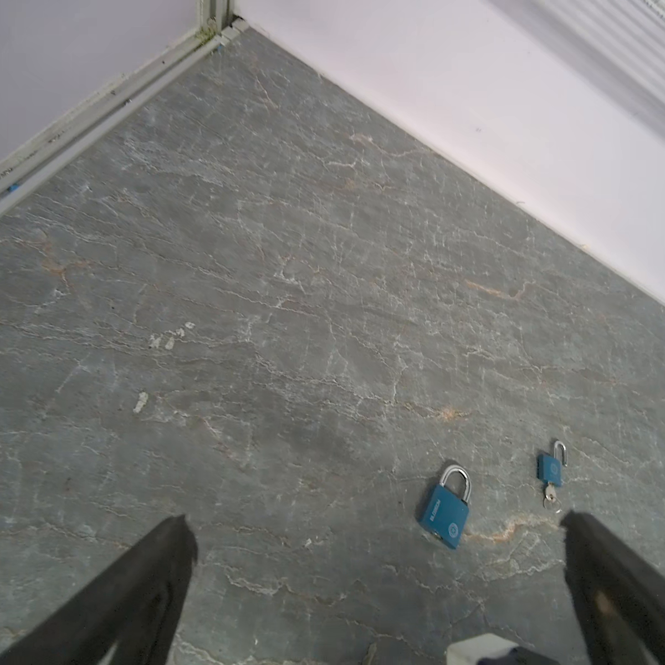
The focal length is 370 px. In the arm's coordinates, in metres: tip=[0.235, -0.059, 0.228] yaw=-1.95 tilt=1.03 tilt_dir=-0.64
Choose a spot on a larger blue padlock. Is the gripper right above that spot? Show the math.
Larger blue padlock: at (446, 513)
Spot straight below the gripper: (244, 548)
Gap right in the image ≈ 0.162 m
Gap up in the image ≈ 0.024 m
Image right, in the arm's axes = (cos(yaw), sin(yaw)) = (cos(-1.95), sin(-1.95)) = (-0.370, -0.929)
Image up, in the arm's axes = (-sin(yaw), cos(yaw)) = (0.929, -0.370)
Move = gap right * image right + gap up * image up = 0.162 * (-0.370, -0.929) + 0.024 * (0.929, -0.370) = (-0.038, -0.159) m
Target = tip + move = (0.235, -0.059) + (-0.038, -0.159) = (0.197, -0.218) m
Distance to move = sqrt((-0.038)^2 + (-0.159)^2) = 0.163 m
Lined up (within 0.02 m)? 0.163 >= 0.02, so no
